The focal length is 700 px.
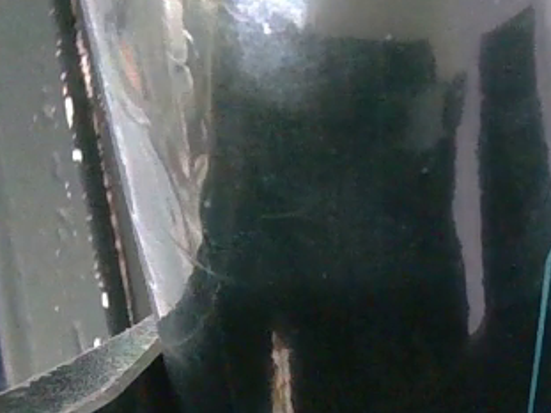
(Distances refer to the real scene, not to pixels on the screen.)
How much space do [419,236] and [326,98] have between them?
1.7cm

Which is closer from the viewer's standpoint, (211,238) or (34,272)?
(211,238)

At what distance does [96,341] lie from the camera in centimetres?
35.8

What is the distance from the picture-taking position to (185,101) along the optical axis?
0.235ft

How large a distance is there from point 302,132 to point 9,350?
0.34 meters

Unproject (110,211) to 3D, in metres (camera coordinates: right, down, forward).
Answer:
(-0.083, 0.003, 0.373)

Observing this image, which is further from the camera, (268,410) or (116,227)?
(116,227)

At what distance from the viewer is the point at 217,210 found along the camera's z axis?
0.07 m

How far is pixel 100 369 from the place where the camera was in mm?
99

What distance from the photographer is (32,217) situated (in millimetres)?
377

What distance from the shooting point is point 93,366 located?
0.10 m

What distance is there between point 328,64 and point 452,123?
0.01 meters

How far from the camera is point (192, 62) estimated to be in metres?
0.07

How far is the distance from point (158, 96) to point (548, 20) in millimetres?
40

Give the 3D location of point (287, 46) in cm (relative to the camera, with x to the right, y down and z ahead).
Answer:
(0.1, -1.4, 6.3)

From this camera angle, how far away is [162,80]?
7.3 cm

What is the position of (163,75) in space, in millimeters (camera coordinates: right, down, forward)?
(-11, -13, 72)

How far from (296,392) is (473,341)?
2.1 cm

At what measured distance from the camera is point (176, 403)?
0.10m
